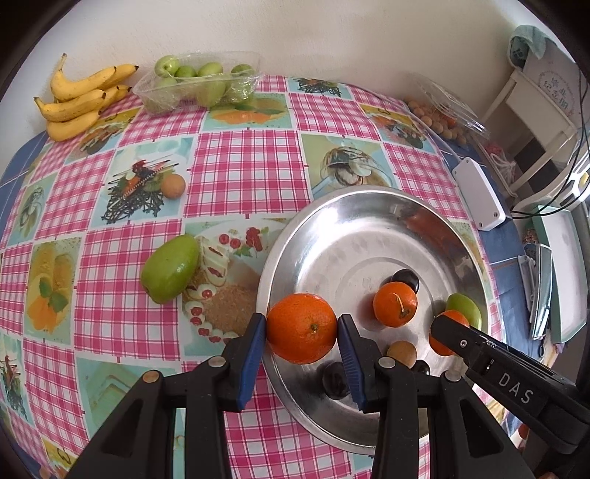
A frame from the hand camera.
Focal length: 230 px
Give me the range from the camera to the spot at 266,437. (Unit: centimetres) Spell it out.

Thirteen centimetres

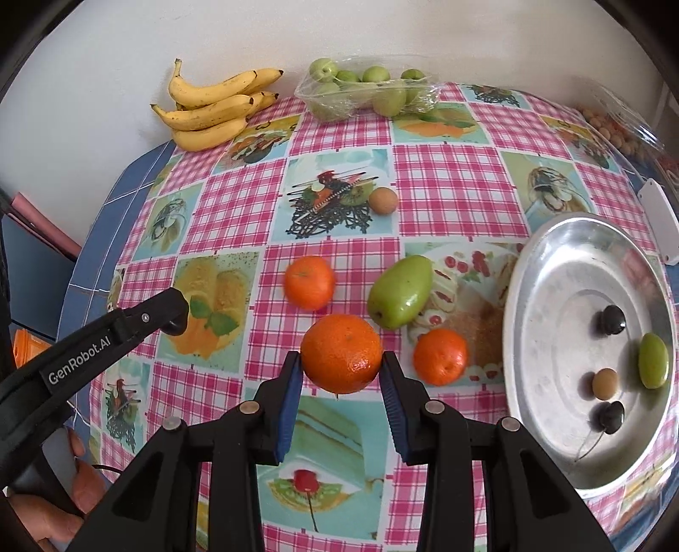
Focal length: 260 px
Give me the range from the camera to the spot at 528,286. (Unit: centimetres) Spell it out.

Sixteen centimetres

